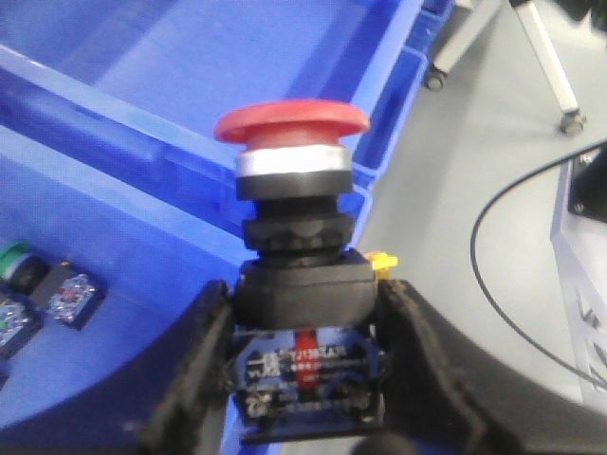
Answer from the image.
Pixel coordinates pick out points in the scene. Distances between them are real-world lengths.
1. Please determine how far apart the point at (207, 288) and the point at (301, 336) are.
Roughly 2.5 centimeters in a straight line.
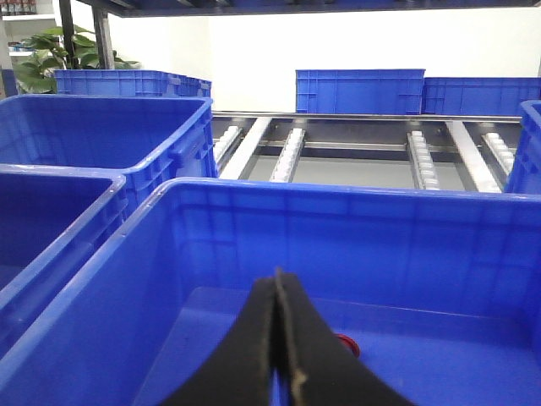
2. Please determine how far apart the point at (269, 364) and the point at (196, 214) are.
Roughly 43.2 centimeters in a straight line.
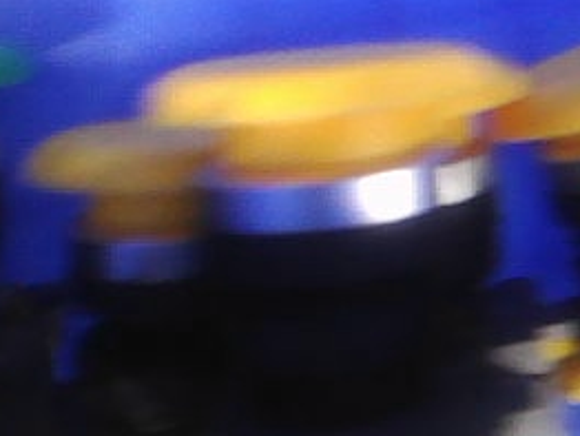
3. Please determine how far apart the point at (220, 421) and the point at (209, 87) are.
Roughly 3.7 centimeters in a straight line.
